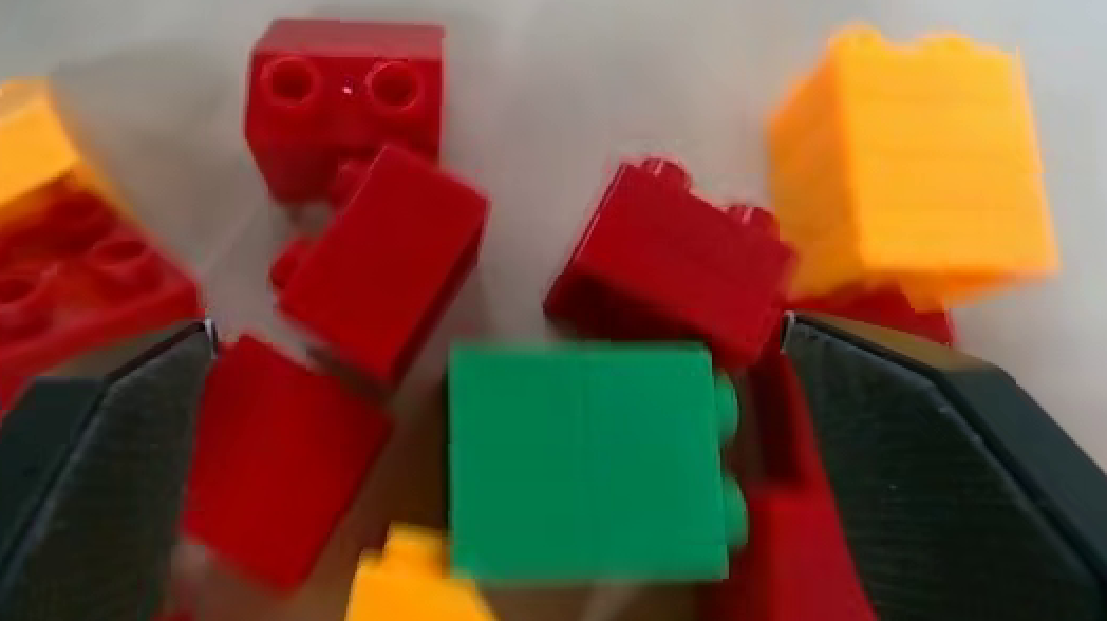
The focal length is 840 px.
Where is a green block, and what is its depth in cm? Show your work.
Pixel: (590, 463)
Edges: (446, 465), (720, 461)
Apparent size = sqrt((720 - 446)^2 + (465 - 461)^2) = 274 px
Physical size: about 3.6 cm
Depth = focal length * physical size / apparent size = 840 * 3.6 / 274 = 11.0 cm
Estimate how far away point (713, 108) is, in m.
0.158
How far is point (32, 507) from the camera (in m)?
0.062
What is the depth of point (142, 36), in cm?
15.7
